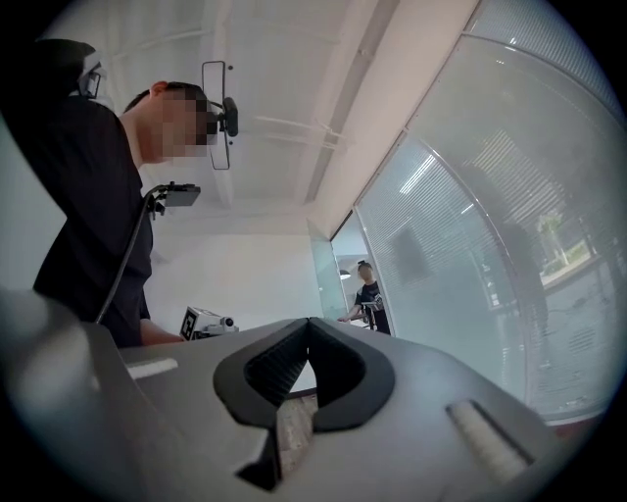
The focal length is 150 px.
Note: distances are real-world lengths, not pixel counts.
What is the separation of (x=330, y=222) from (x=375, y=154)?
1253 mm

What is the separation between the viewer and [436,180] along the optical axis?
81.9 cm

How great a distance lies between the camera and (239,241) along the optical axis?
225.0 cm

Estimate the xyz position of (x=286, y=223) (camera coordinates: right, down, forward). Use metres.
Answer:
(-0.445, -0.378, 2.639)

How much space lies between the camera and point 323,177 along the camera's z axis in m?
2.657

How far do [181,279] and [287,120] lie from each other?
106.23 inches

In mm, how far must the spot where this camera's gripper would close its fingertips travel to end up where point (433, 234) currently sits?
1176

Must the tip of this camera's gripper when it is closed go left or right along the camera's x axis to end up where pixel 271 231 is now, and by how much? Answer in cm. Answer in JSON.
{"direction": "left", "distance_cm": 66.3}

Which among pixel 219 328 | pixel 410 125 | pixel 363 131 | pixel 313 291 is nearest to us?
pixel 219 328

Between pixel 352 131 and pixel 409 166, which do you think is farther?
pixel 352 131

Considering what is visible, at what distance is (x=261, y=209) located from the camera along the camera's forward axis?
271.2cm

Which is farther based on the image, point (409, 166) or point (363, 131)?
point (363, 131)

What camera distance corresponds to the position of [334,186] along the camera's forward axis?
227.5 cm

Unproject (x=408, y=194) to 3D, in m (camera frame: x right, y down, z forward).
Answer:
(0.803, -0.409, 1.072)

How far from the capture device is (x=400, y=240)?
1170mm

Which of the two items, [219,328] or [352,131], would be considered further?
[352,131]

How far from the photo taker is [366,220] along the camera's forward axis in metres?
1.602

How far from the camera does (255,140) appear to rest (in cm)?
180.5

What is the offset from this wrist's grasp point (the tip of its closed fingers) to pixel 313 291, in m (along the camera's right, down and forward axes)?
(0.046, 0.630, 1.960)

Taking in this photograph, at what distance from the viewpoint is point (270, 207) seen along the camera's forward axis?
2.774 metres

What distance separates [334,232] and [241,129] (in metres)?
2.018

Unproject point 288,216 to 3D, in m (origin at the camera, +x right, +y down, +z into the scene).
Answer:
(-0.426, -0.521, 2.738)

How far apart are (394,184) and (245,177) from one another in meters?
2.238

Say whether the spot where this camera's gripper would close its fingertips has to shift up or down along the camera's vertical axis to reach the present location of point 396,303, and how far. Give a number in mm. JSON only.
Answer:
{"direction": "down", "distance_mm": 479}

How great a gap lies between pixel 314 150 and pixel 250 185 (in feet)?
4.143

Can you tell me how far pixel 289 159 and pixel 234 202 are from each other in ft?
4.341

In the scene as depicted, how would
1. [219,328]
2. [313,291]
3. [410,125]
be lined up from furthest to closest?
[313,291], [410,125], [219,328]
